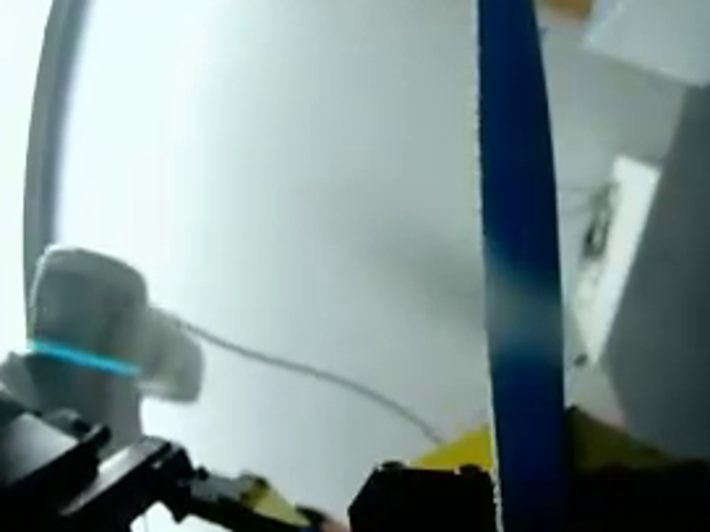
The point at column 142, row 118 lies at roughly 1.73 m from the camera.
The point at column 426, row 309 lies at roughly 1.59 m from the camera.
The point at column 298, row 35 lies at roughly 1.50 m from the camera.
